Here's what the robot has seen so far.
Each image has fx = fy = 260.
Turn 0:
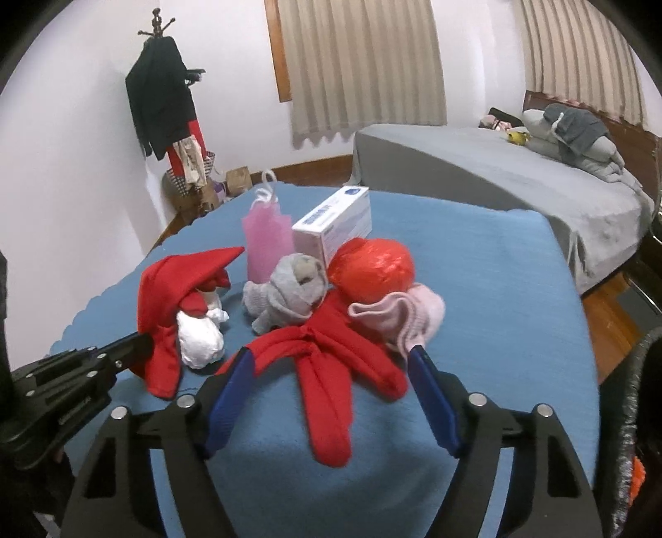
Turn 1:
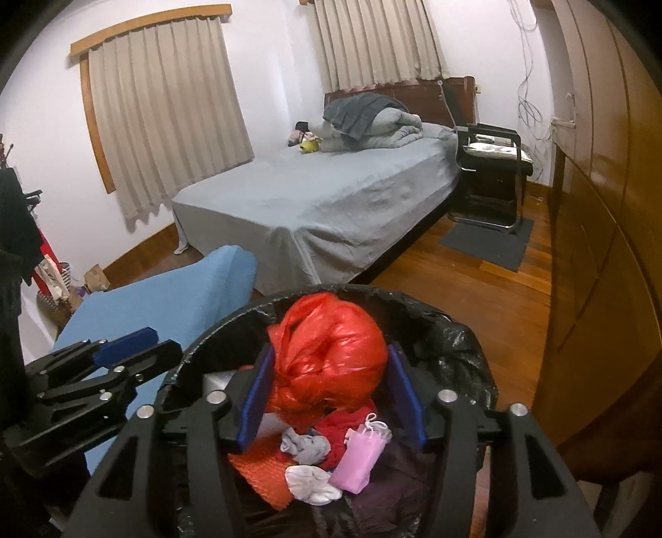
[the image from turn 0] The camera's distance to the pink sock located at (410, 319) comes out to 136 mm.
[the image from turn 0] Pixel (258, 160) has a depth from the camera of 2103 mm.
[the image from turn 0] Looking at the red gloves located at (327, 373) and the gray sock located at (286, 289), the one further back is the gray sock.
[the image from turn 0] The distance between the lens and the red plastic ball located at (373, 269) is 156 mm.
